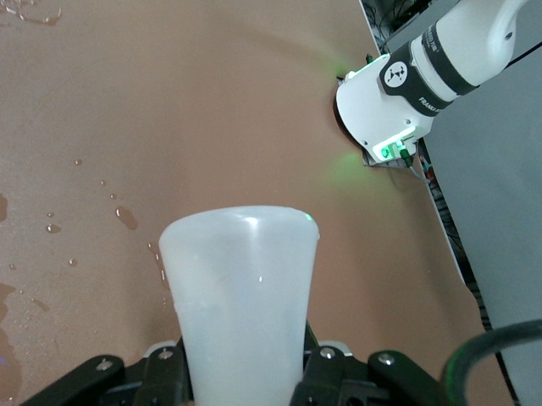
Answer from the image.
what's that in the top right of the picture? it's part of a white robot arm with dark bands and a green light.
Estimate the distance that separates the spot at pixel (122, 255) and the point @ (240, 297). Use a full sentence. Measured in 3D, the distance from the spot at pixel (122, 255) to the point @ (240, 297) is 21.9 centimeters.
Can you tell if the spot at pixel (424, 67) is closer to the camera than the point @ (240, 297)? Answer yes or no. No.
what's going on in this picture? a black gripper is at a translucent white cup over a wet tan surface, with part of a white robot arm glowing green nearby.
